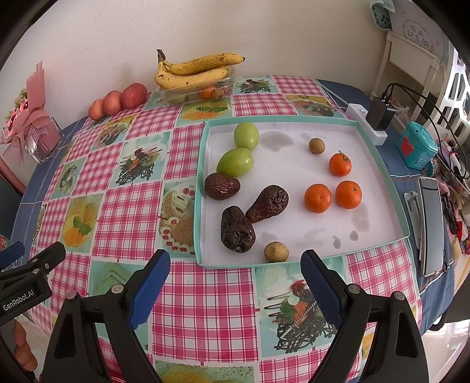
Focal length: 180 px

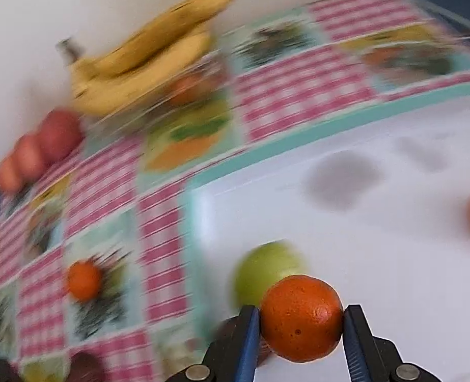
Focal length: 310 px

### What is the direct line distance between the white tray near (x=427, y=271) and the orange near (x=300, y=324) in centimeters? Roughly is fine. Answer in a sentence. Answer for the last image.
Between the white tray near (x=427, y=271) and the orange near (x=300, y=324), the distance is 11 centimeters.

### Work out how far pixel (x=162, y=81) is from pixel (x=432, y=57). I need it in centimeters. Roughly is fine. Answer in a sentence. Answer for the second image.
A string stretched from pixel (x=162, y=81) to pixel (x=432, y=57) would measure 27 centimeters.

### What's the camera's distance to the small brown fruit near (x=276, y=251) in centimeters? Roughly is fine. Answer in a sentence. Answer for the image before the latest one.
From the lens, the small brown fruit near (x=276, y=251) is about 18 centimeters away.

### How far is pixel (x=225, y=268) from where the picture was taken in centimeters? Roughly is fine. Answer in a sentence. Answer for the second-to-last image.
Measured from the camera, pixel (x=225, y=268) is 20 centimeters away.

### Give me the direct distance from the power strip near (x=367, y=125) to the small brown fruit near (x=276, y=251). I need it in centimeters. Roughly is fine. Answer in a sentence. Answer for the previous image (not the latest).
Taking depth into account, the power strip near (x=367, y=125) and the small brown fruit near (x=276, y=251) are 33 centimeters apart.

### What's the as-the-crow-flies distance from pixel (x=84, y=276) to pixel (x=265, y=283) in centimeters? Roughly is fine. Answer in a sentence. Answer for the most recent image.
The estimated distance from pixel (x=265, y=283) to pixel (x=84, y=276) is 18 centimeters.

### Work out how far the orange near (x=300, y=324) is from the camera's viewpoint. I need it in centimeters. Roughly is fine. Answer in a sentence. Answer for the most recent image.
Relative to the camera, the orange near (x=300, y=324) sits at a depth of 11 centimeters.

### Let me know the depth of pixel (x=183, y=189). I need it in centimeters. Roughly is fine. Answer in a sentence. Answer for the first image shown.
Pixel (x=183, y=189) has a depth from the camera of 25 centimeters.

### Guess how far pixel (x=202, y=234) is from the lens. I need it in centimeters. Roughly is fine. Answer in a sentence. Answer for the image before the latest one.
Seen from the camera, pixel (x=202, y=234) lies at a depth of 22 centimeters.

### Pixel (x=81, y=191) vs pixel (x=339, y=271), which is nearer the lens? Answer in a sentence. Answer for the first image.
When pixel (x=81, y=191) and pixel (x=339, y=271) are compared by distance to the camera, the closer is pixel (x=339, y=271).

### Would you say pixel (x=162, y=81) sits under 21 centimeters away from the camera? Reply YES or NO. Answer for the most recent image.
NO

